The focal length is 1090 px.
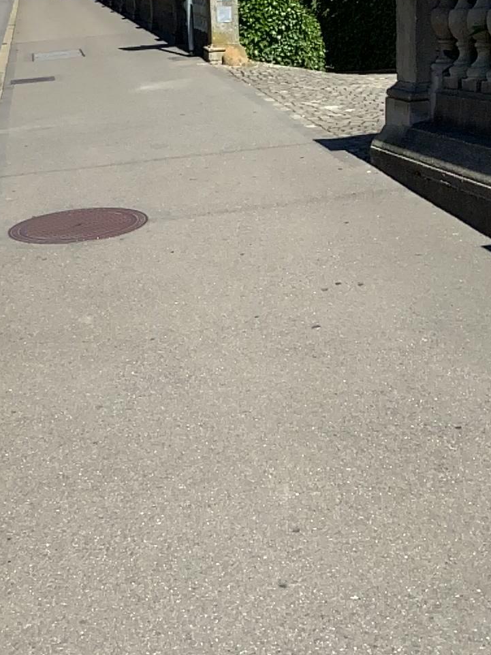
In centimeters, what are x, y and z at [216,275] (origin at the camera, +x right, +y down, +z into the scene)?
(-12, -21, 449)

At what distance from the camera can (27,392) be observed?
3526 millimetres

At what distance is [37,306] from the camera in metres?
4.30

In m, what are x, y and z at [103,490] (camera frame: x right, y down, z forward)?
(-0.37, 0.43, 2.88)

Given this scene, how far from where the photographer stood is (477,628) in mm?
2234

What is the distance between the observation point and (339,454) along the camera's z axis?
2988 millimetres

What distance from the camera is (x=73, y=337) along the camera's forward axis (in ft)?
13.0

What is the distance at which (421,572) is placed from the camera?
7.98ft

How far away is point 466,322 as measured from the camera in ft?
12.7

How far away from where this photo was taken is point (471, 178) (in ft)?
16.2

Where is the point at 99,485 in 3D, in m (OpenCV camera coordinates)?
(-0.39, 0.42, 2.90)

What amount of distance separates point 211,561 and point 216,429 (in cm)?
70

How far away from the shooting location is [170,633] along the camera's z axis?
7.46 feet
